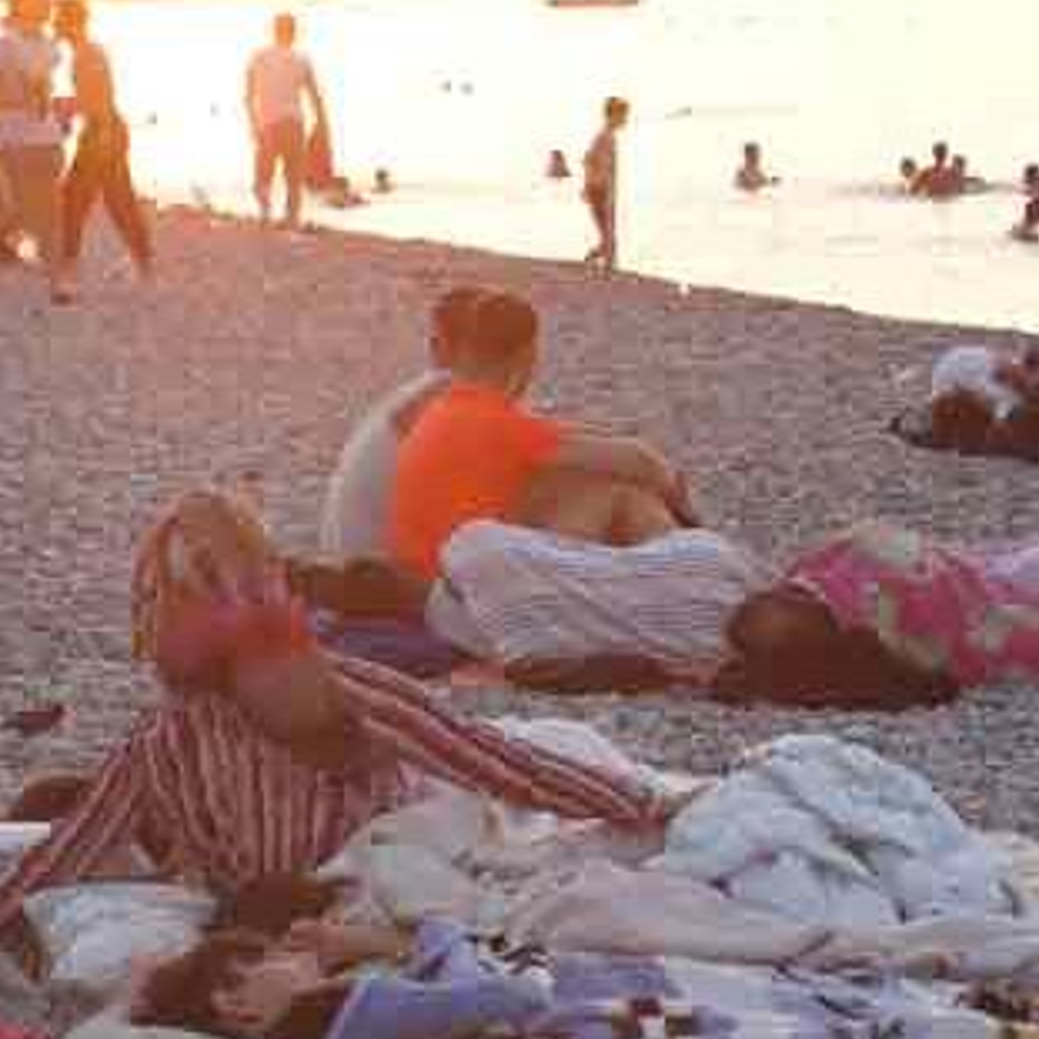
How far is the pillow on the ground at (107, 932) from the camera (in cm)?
558.2
